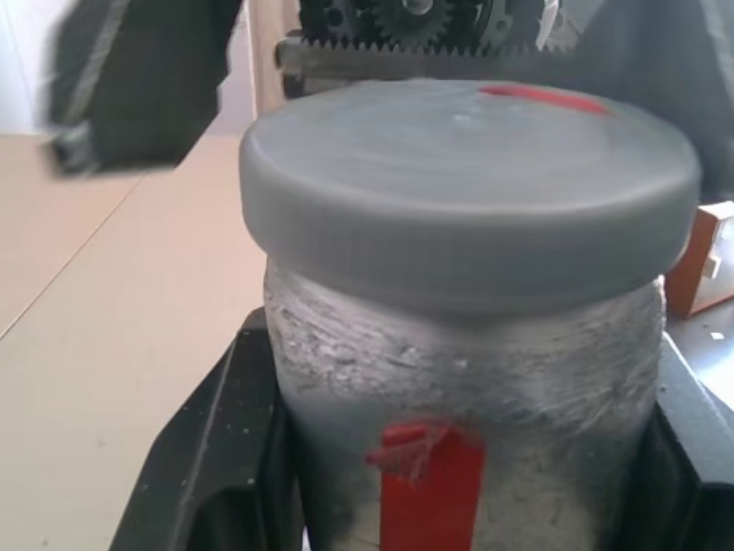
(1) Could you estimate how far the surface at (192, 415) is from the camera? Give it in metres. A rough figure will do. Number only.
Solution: 0.07
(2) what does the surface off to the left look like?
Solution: a plain beige surface with a thin dark seam
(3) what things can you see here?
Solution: a jar with a grey lid, black gripper parts, gears, a brown box-like thing
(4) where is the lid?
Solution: the lid is on top of the jar, under the toothed metal bar.
